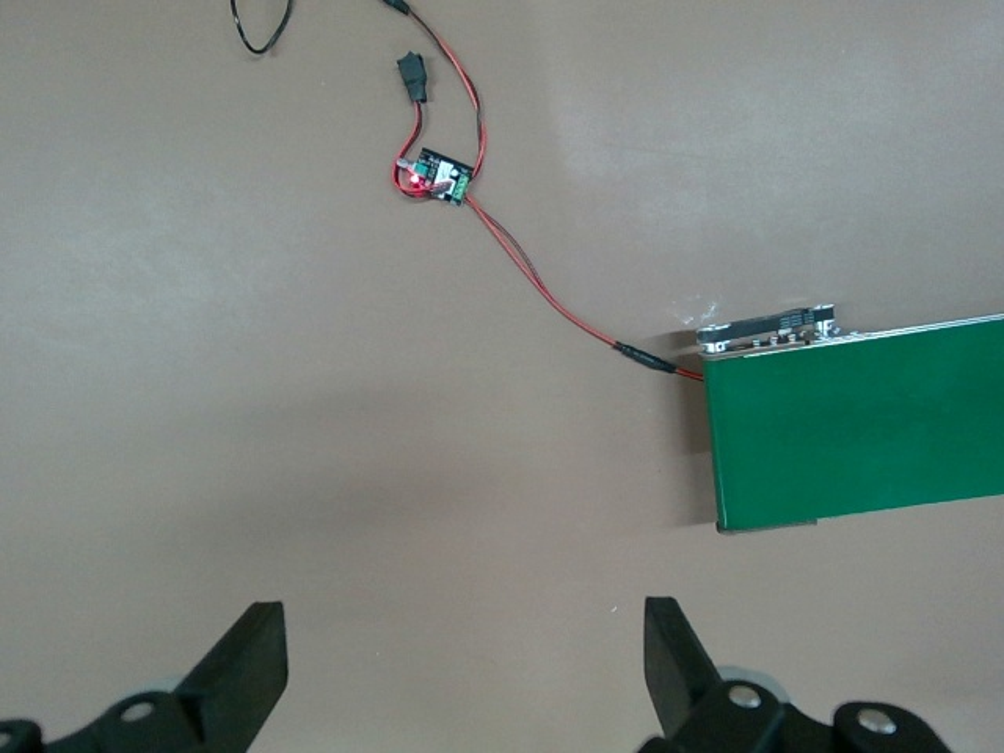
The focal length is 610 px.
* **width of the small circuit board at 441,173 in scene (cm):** 3.5
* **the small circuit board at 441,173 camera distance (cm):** 52.8
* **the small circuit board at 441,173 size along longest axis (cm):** 5.1
